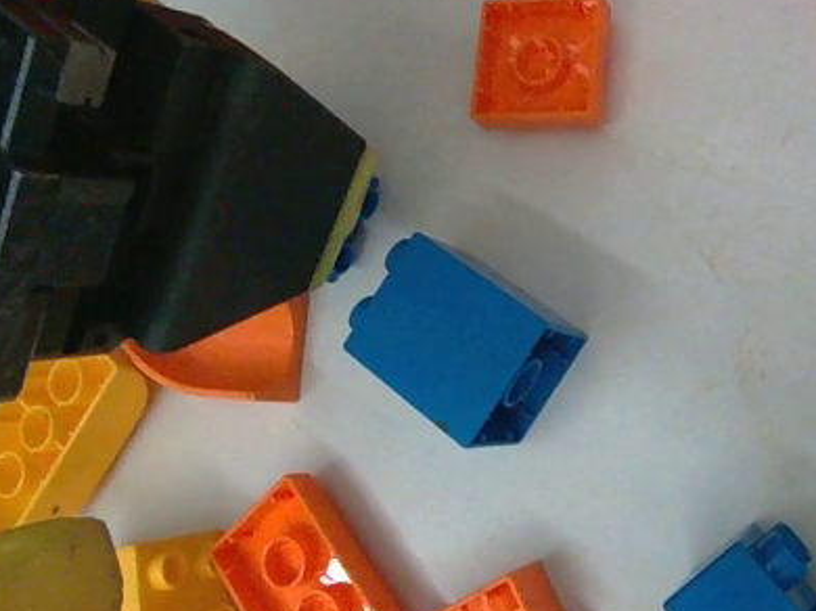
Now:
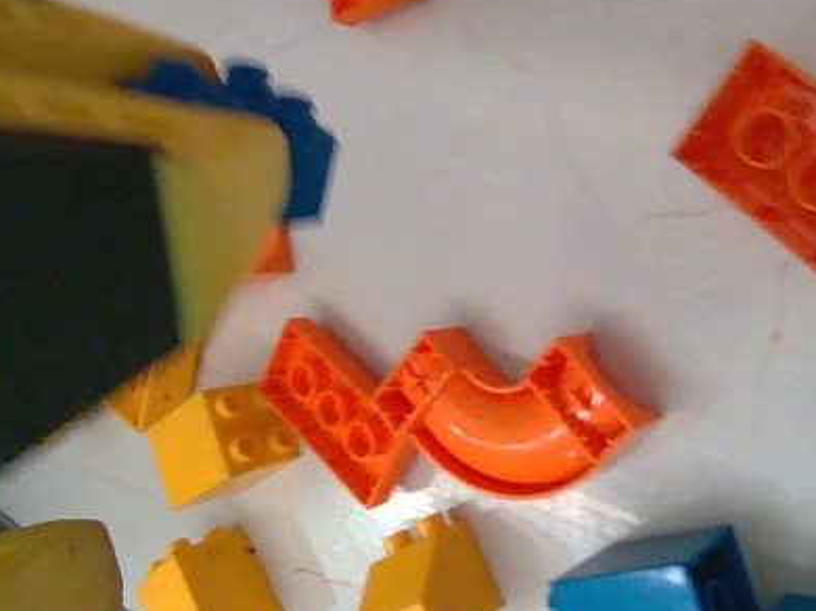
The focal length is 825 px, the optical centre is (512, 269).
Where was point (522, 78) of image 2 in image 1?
[711, 277]
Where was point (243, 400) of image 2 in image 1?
[187, 564]
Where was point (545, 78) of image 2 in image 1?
[745, 289]
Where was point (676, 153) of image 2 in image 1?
out of view
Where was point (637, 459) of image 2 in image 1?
out of view
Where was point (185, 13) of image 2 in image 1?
[231, 17]
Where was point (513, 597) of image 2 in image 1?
out of view
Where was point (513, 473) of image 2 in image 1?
out of view
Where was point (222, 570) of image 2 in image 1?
out of view
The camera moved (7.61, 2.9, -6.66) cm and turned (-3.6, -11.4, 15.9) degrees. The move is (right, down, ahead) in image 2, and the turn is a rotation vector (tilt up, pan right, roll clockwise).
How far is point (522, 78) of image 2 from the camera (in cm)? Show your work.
Same point in image 1: (711, 277)
Lens distortion: small
Without the rotation = (711, 277) rotated by (3.6, 11.4, -15.9) degrees = (881, 141)
Shift in x = 881 − 522 = 359 px
Pixels from centre = 881 − 512 = 369 px
Depth = (focal length × move right − pixels from centre × move ahead) ÷ shift = (825 × 7.61 − 369 × (-6.66)) ÷ 359 = (6278.25 − (-2457.54)) ÷ 359 = 8735.79 ÷ 359 = 24.3 cm
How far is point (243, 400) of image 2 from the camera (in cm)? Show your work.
Same point in image 1: (187, 564)
Lens distortion: small
Without the rotation = (187, 564) rotated by (3.6, 11.4, -15.9) degrees = (446, 546)
Shift in x = 446 − 243 = 203 px
Pixels from centre = 446 − 512 = -66 px
Depth = (focal length × move right − pixels from centre × move ahead) ÷ shift = (825 × 7.61 − (-66) × (-6.66)) ÷ 203 = (6278.25 − 439.56) ÷ 203 = 5838.69 ÷ 203 = 28.8 cm
